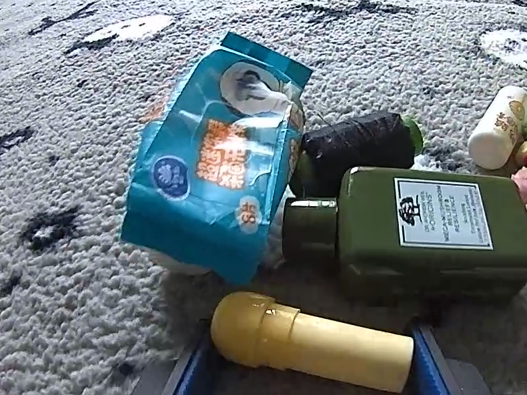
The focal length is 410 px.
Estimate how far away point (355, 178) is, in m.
0.129
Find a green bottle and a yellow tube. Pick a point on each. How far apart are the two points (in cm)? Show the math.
Green bottle: pixel (418, 234), depth ≈ 11.6 cm
Yellow tube: pixel (312, 344), depth ≈ 10.2 cm
Difference across the image ≈ 4.1 cm
Depth difference = 11.6 - 10.2 = 1.4 cm
Distance = √(difference across the image² + depth difference²) = √(4.1² + 1.4²) = 4.3 cm
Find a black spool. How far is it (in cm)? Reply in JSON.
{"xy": [359, 142], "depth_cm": 14.2}
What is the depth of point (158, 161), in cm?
10.9
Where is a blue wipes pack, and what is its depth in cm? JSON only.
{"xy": [213, 155], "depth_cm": 12.1}
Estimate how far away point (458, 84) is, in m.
0.215
